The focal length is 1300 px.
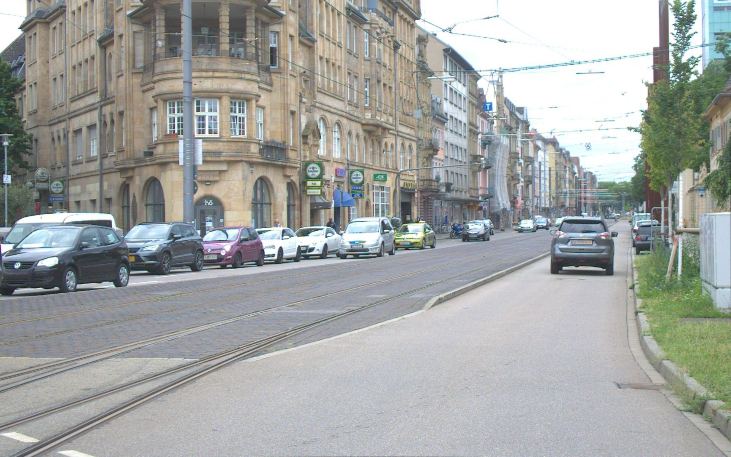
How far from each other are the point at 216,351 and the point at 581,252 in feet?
77.6

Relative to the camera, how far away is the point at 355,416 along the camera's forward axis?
9979 millimetres

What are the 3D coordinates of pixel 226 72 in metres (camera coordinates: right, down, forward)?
(-6.42, -7.07, 61.37)

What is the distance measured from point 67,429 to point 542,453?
3.35 m

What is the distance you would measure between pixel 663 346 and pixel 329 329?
4.66m

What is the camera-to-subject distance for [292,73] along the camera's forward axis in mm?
68718

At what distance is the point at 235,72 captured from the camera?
61538mm

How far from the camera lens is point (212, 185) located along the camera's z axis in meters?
62.0

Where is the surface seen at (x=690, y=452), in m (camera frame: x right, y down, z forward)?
(2.14, 1.48, 8.53)

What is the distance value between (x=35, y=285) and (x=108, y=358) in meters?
13.2

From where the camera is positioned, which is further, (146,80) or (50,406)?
(146,80)

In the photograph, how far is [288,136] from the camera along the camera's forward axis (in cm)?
6858

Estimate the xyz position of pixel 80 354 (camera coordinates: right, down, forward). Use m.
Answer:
(-3.13, 1.44, 14.48)

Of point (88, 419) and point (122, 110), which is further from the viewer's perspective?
point (122, 110)

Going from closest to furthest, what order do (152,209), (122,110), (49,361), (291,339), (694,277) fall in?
(49,361) < (291,339) < (694,277) < (152,209) < (122,110)

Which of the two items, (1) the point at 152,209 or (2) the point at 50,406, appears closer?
(2) the point at 50,406

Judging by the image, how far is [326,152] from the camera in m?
77.0

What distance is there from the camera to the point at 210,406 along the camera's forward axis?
10.4m

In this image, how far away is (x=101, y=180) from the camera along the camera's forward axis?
79.3m

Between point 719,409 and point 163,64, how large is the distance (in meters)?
58.2

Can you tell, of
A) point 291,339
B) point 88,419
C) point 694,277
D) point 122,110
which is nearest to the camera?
point 88,419

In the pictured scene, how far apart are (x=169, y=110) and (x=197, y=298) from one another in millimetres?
38724

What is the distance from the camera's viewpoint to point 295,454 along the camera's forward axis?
27.3ft
